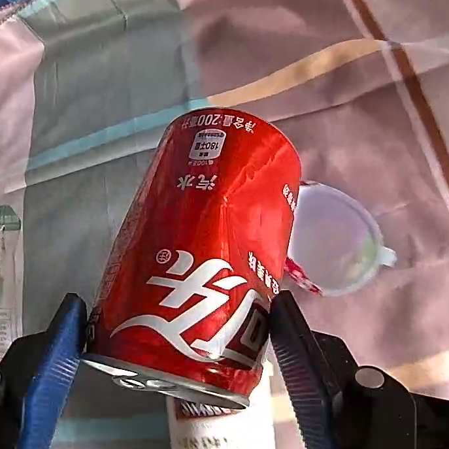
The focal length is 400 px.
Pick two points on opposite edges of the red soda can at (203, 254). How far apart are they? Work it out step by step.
Actual span ≈ 5.2 cm
Edges: (118, 232), (283, 275)
Span in pixels = √((283 − 118)² + (275 − 232)²) = 171 px
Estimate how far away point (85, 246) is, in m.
0.273
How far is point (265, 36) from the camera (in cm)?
28.2
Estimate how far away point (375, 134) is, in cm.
23.3
